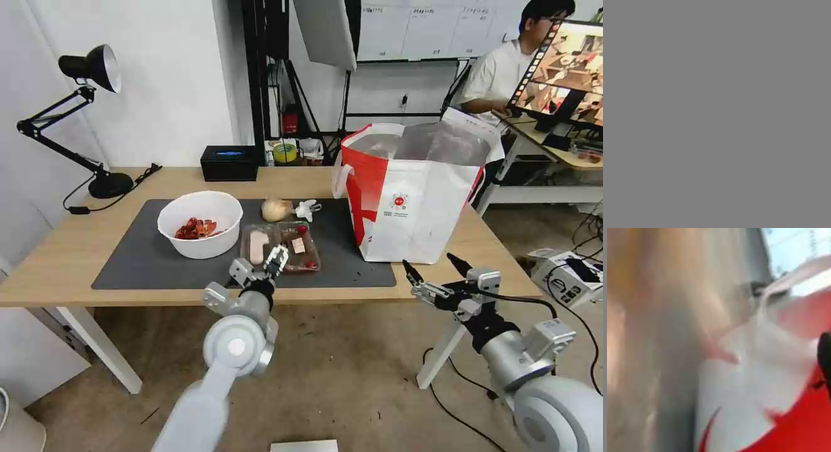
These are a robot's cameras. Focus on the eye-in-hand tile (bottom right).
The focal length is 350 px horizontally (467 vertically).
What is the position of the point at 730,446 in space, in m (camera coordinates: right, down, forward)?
(0.011, 0.082, 0.361)

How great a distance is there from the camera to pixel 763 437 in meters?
0.34

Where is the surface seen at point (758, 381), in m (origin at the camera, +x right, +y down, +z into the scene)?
(0.041, 0.034, 0.382)

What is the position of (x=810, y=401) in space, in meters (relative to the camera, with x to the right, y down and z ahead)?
(0.081, 0.042, 0.333)

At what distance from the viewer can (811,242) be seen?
3.08 meters

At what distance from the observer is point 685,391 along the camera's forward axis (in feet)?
1.40

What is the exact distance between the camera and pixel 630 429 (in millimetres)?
277

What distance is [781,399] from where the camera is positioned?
0.35 meters

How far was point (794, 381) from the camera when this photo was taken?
1.154ft

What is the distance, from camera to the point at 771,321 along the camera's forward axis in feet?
1.30

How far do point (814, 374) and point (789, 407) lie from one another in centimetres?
3.3

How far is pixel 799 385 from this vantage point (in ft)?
1.13

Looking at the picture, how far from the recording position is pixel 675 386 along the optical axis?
39.7 centimetres
